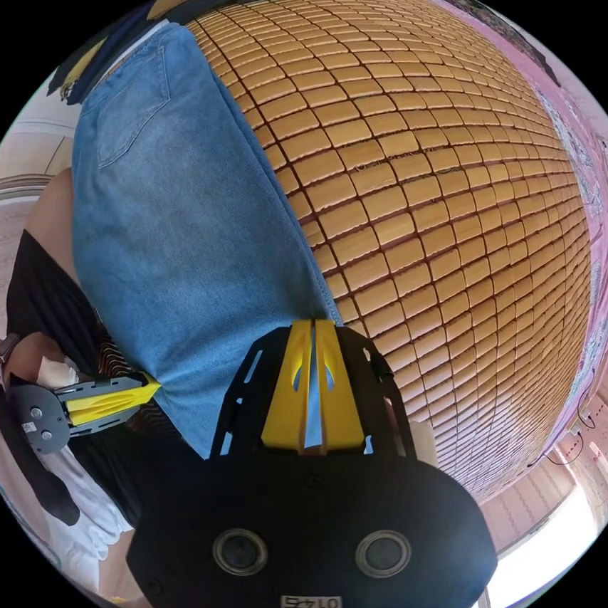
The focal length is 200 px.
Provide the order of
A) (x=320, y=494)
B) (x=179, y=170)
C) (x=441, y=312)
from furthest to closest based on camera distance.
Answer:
(x=441, y=312) > (x=179, y=170) > (x=320, y=494)

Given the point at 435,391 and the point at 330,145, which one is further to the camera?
the point at 435,391

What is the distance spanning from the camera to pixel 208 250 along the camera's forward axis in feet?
0.56

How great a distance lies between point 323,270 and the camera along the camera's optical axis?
0.19 meters

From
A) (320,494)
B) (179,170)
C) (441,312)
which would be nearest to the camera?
(320,494)

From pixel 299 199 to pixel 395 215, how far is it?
3.74 inches

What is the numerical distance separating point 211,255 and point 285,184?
96mm

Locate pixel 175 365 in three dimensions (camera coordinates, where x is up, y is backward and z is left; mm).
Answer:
(-70, -201, 153)

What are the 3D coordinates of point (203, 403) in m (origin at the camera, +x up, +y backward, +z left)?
(-0.121, -0.211, 0.127)

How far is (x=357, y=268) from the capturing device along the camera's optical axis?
7.38 inches

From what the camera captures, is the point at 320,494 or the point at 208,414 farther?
the point at 208,414

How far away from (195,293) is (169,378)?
0.12m

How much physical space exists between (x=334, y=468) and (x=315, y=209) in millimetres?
190

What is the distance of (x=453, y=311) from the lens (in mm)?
194

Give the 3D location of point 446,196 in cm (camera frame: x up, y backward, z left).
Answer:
(12.1, -16.5, -15.1)

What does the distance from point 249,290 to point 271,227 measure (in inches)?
2.30

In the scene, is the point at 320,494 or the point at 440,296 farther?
the point at 440,296

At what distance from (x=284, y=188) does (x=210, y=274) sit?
0.11m

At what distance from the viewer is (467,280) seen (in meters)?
0.19

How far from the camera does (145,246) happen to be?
0.542ft

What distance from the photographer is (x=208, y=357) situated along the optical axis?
194mm

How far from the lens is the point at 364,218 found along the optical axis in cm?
17.7

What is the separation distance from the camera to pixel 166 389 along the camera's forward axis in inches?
8.30
